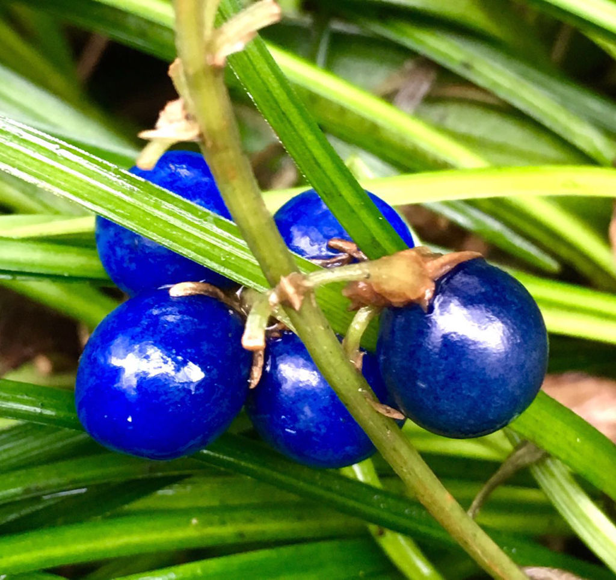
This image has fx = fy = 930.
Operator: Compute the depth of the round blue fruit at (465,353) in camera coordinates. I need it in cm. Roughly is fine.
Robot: About 4 centimetres from the camera.
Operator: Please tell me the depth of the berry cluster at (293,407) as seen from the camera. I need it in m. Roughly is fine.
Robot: I'd estimate 0.05 metres.
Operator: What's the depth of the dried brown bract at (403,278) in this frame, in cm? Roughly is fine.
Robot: The depth is 4 centimetres.
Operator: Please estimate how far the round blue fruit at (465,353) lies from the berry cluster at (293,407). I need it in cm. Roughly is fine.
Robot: It comes to 1 centimetre.
